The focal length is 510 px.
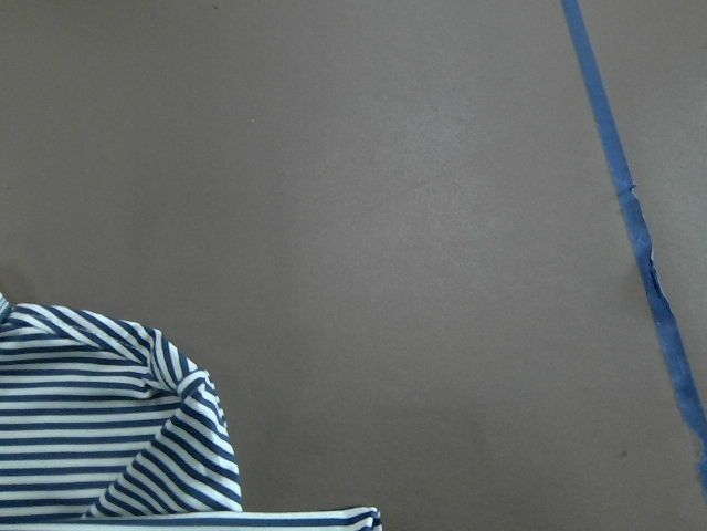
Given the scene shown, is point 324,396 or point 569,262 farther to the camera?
point 569,262

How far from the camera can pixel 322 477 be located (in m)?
0.216

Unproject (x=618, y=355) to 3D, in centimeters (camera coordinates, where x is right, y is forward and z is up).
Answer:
(12.0, 23.3, -4.2)

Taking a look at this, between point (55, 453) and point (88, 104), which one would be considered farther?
point (88, 104)

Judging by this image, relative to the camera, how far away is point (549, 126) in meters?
0.278

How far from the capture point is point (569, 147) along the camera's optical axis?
0.897ft

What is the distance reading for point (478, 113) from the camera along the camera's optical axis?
0.282m

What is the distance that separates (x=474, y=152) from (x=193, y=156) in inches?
5.92

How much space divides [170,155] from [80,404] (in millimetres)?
132

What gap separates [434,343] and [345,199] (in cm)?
8.6

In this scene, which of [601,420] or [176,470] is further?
[601,420]

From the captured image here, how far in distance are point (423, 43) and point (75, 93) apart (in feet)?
0.665

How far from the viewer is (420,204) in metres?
0.263

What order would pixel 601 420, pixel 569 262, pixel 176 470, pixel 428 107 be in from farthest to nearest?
1. pixel 428 107
2. pixel 569 262
3. pixel 601 420
4. pixel 176 470

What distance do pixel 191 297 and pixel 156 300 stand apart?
17mm

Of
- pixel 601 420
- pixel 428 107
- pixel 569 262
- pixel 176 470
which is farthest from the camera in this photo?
pixel 428 107

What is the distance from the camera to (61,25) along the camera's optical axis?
0.310m

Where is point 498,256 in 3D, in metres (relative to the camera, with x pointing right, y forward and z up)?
(0.071, 0.252, 0.004)

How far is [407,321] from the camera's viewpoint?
0.788ft

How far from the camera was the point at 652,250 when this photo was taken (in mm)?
251

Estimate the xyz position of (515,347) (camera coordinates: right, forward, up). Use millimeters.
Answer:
(74, 235, -39)

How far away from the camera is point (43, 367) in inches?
9.15

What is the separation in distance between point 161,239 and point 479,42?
21.2 cm
